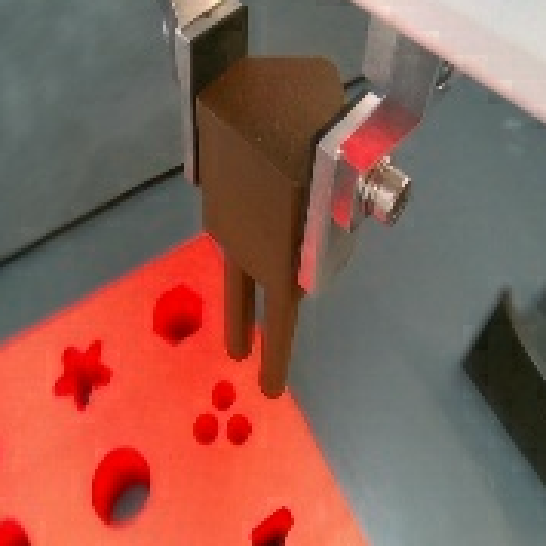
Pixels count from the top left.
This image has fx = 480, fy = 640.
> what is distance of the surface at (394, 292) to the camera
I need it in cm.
That's 41.1 centimetres.
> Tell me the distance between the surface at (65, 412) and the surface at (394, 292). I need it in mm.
I'd say 266 millimetres.
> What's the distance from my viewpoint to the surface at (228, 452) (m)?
0.289 metres or so.
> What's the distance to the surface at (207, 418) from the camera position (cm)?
I'd say 30.1 centimetres.
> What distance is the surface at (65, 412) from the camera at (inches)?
Its depth is about 11.6 inches.
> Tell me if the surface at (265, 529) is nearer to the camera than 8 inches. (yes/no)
no
